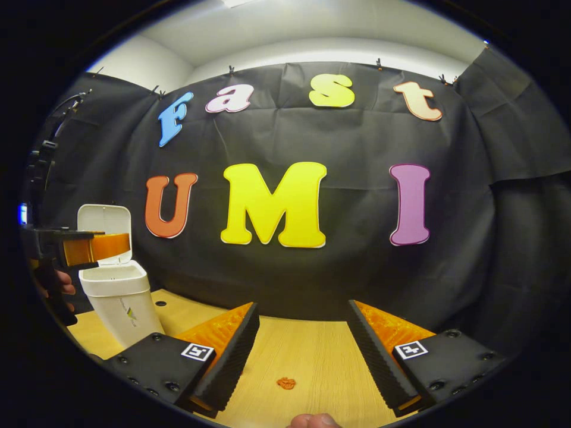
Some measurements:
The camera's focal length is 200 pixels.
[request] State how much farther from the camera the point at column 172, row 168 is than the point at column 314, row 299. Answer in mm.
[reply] 96
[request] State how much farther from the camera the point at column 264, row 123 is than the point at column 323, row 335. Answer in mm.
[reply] 122
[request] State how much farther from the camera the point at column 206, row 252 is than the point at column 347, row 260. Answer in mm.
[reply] 92
